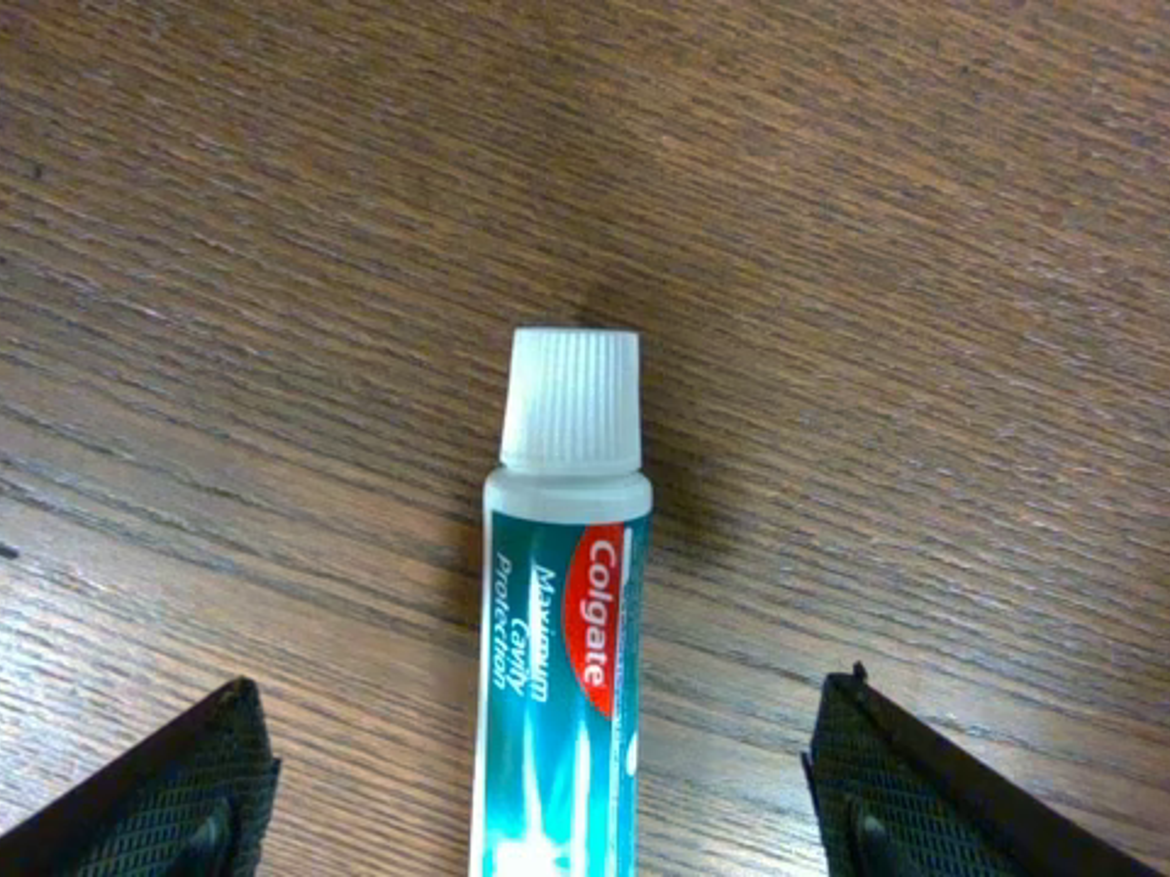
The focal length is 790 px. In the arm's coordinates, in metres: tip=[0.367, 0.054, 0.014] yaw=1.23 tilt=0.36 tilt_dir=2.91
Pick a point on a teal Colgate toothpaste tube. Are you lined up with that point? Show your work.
Teal Colgate toothpaste tube: at (564, 503)
Spot straight below the gripper: (541, 704)
Gap right in the image ≈ 0.002 m
Gap up in the image ≈ 0.026 m
Image right, in the arm's axes = (cos(yaw), sin(yaw)) = (cos(1.23), sin(1.23)) = (0.334, 0.942)
Image up, in the arm's axes = (-sin(yaw), cos(yaw)) = (-0.942, 0.334)
Move = gap right × image right + gap up × image up = 0.002 × (0.334, 0.942) + 0.026 × (-0.942, 0.334) = (-0.024, 0.011) m
New position = tip + move = (0.367, 0.054) + (-0.024, 0.011) = (0.343, 0.065) m
Distance to move = √((-0.024)² + 0.011²) = 0.026 m
Lined up (within 0.02 m)? 0.026 ≥ 0.02, so no
